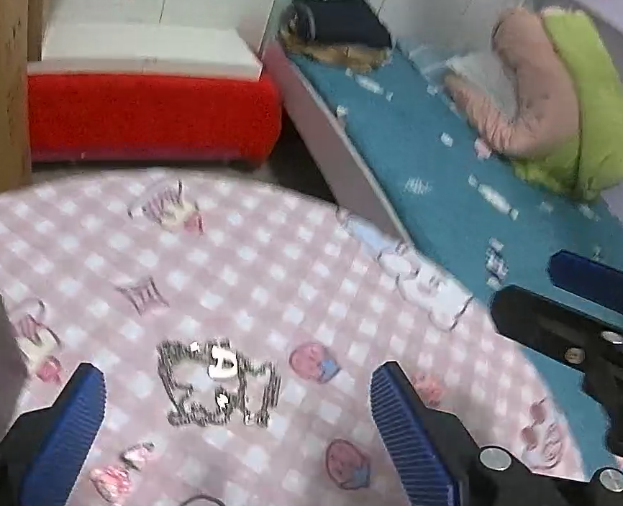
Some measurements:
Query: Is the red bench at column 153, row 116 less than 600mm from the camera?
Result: no
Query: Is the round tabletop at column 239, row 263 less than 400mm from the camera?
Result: yes
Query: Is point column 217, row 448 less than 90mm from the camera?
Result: no
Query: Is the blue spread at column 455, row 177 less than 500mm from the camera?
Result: no
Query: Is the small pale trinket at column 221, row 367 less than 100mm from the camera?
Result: no
